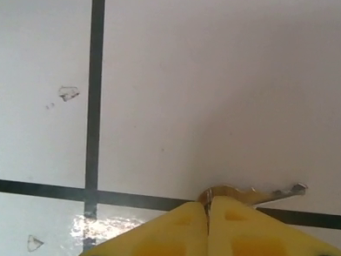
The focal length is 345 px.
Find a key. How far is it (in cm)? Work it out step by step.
Position in the image: (271, 196)
Opposite edges: (198, 197), (304, 193)
Size in the image = √((304 - 198)² + (197 - 193)²) = 106 px
True size ≈ 2.9 cm
Distance from the camera = focal length · true size / size in the image = 345 · 2.9 / 106 = 9.4 cm
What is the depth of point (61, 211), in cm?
10.3
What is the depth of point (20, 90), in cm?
10.2
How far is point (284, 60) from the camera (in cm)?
9.2
